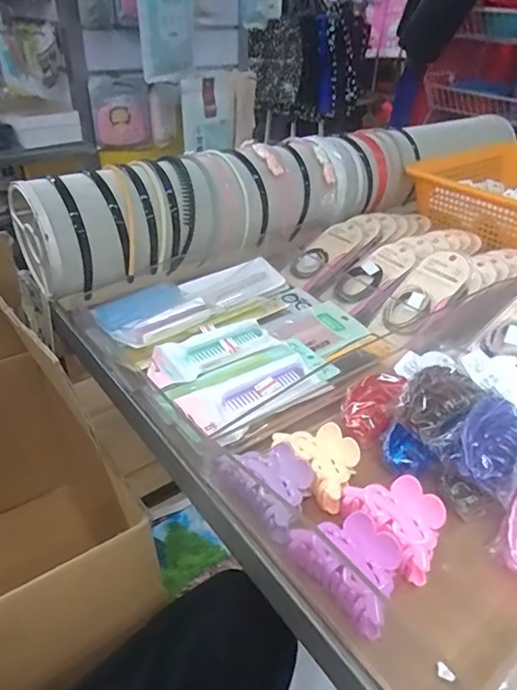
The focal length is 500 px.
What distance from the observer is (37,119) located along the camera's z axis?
1343 millimetres

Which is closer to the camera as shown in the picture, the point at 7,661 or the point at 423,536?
the point at 423,536

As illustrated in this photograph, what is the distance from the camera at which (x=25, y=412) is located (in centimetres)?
77.2

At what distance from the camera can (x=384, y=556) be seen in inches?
13.41

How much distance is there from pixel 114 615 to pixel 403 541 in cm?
30.0

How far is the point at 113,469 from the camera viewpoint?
0.438 m

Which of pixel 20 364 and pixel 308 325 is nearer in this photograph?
pixel 308 325

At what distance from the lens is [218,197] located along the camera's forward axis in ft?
2.269

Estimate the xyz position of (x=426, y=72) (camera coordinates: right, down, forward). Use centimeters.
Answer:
(83.8, -136.1, 248.4)

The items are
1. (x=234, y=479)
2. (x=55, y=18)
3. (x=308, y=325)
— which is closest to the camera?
(x=234, y=479)

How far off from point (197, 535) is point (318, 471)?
696mm

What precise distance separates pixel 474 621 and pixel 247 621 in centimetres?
20.7

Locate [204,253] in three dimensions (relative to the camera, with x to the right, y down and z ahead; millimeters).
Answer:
(-77, -131, 710)

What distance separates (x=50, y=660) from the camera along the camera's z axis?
1.461ft

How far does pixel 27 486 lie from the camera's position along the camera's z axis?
83.1 cm

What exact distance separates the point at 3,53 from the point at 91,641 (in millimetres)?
1680

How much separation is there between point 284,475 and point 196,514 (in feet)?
2.299

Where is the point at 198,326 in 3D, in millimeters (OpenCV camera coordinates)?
(-67, -21, 561)

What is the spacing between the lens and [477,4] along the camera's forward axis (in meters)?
2.183

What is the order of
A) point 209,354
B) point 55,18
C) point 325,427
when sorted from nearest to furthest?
point 325,427 → point 209,354 → point 55,18

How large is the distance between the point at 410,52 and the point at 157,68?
168.7 centimetres

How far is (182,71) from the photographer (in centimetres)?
138.8

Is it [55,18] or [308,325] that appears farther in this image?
[55,18]
